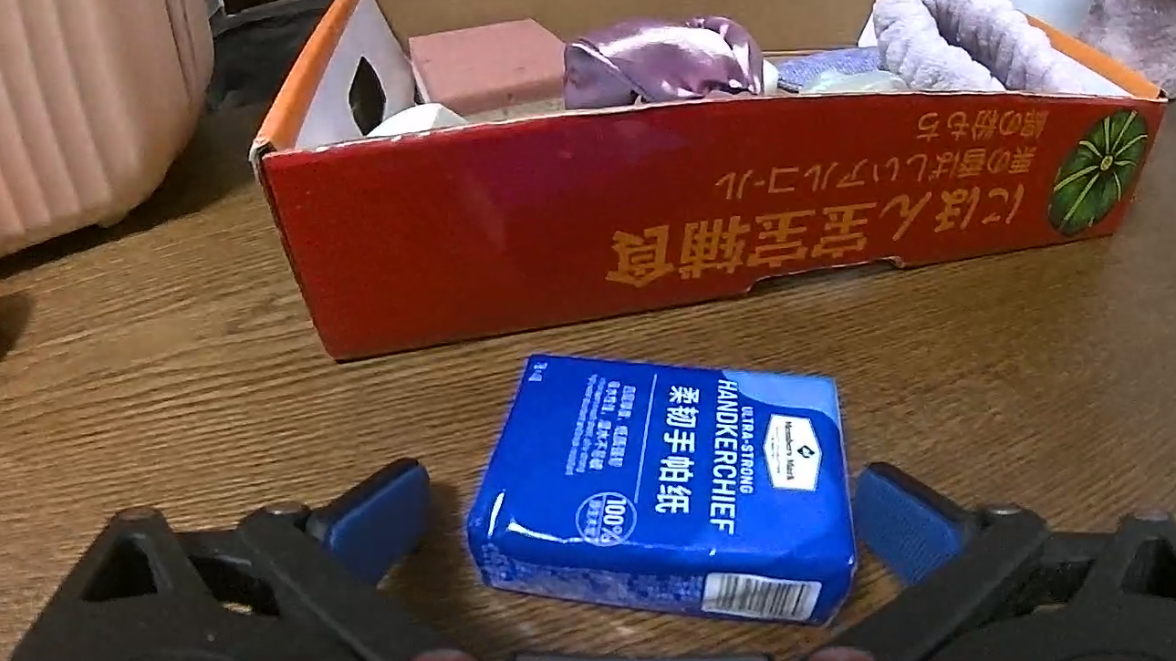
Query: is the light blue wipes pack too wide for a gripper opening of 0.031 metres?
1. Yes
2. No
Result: 1.
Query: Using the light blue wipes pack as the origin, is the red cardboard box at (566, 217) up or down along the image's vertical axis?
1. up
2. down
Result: 1.
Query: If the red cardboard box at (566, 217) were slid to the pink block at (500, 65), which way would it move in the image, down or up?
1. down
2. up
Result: 2.
